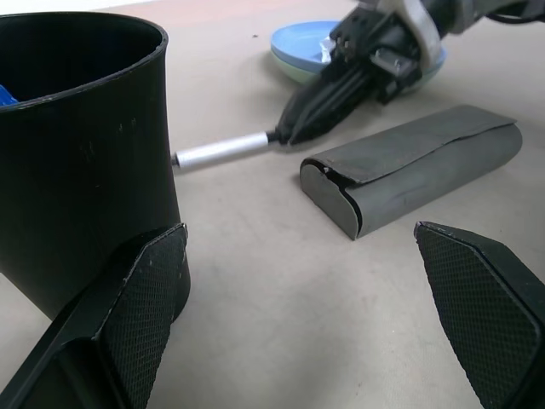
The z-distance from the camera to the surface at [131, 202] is 8.9 cm.
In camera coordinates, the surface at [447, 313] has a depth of 8.5 cm.
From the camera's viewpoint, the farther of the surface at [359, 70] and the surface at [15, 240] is the surface at [359, 70].
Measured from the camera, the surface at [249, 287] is 15.2 cm away.
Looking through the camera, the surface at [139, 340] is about 6.8 cm away.
